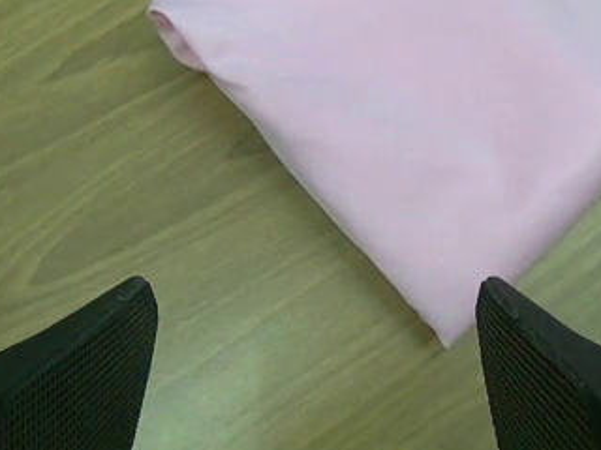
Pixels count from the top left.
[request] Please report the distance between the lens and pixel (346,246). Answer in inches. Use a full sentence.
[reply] In camera coordinates, pixel (346,246) has a depth of 12.0 inches.
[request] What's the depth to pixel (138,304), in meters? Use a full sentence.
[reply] The camera sees pixel (138,304) at a depth of 0.141 meters.
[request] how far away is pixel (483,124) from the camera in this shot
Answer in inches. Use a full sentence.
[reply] The range from the camera to pixel (483,124) is 11.3 inches.
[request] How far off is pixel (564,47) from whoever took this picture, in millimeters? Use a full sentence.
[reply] The camera is separated from pixel (564,47) by 292 millimeters.
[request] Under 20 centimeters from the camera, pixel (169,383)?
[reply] nope
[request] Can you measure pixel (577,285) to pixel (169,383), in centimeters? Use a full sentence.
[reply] Pixel (577,285) and pixel (169,383) are 16.9 centimeters apart.
